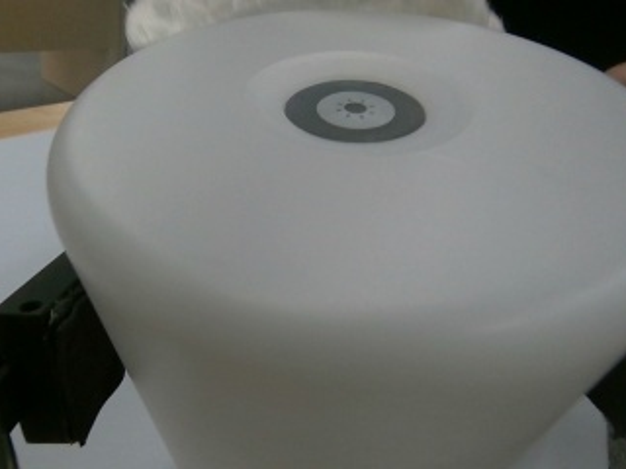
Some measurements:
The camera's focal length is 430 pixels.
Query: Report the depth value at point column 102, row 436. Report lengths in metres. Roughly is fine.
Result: About 0.19m.
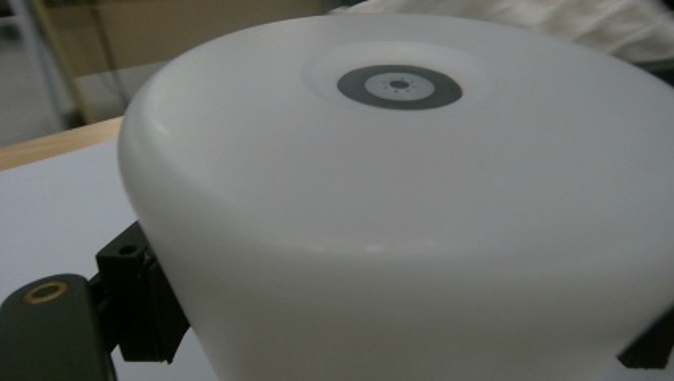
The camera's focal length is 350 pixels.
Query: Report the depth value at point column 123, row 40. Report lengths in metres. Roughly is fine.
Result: About 1.33m.
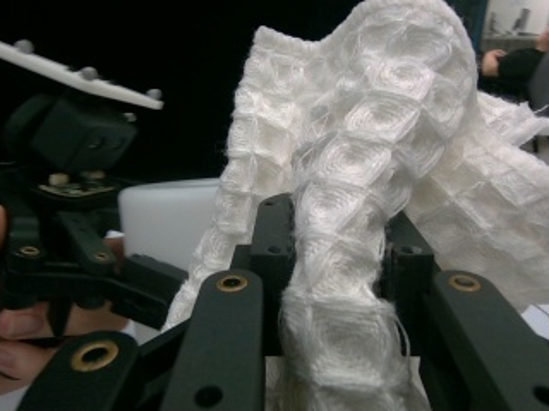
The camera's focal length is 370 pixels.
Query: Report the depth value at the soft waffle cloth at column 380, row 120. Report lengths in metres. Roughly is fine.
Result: About 0.09m.
